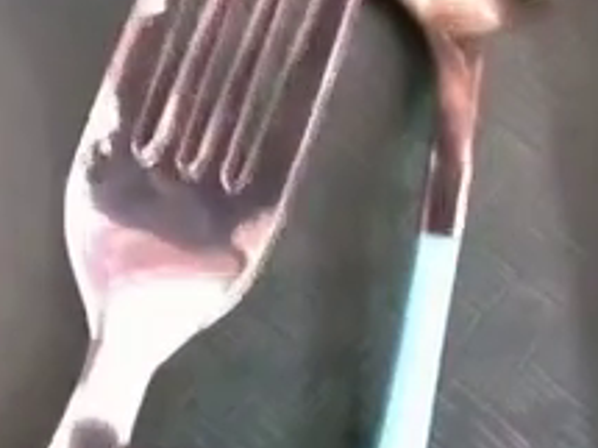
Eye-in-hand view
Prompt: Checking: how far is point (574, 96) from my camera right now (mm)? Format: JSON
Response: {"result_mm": 138}

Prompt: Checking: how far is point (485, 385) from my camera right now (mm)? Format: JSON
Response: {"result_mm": 131}

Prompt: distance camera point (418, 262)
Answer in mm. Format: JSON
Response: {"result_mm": 127}

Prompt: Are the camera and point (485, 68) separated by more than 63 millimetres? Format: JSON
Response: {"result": true}

